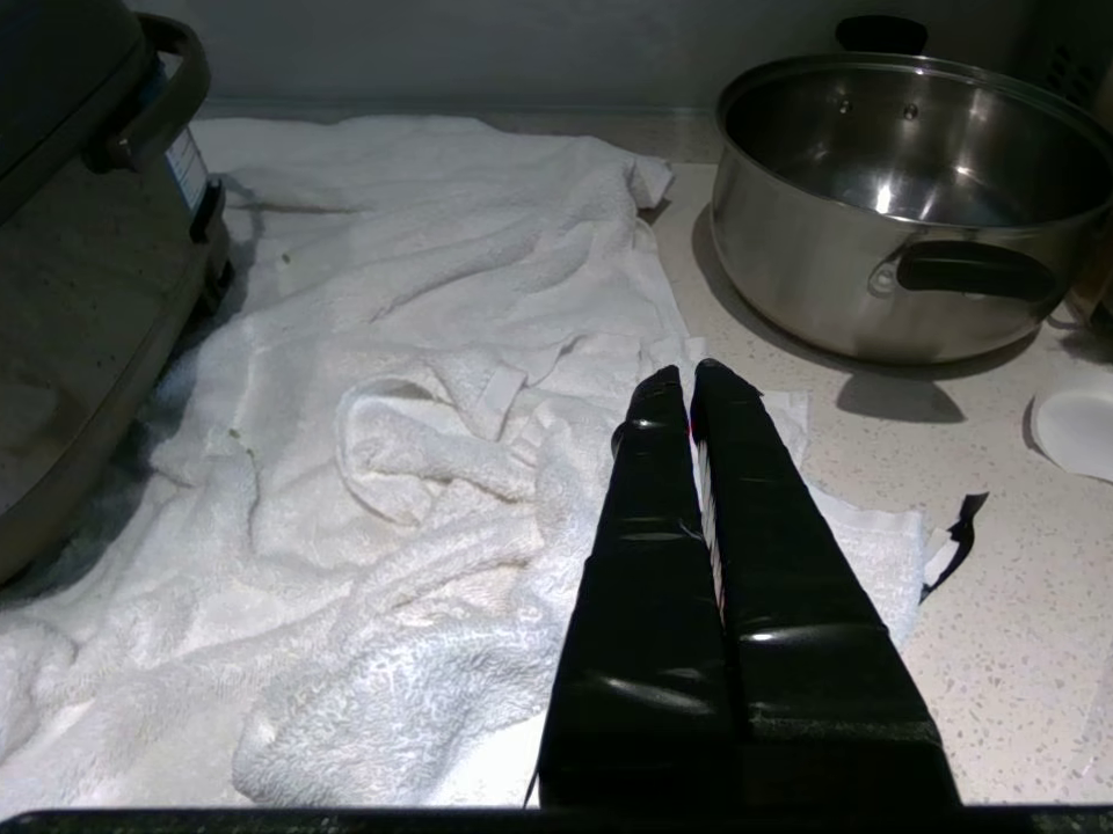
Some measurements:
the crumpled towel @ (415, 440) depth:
37.6 cm.
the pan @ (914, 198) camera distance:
53.0 cm.
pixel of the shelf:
Not in the image.
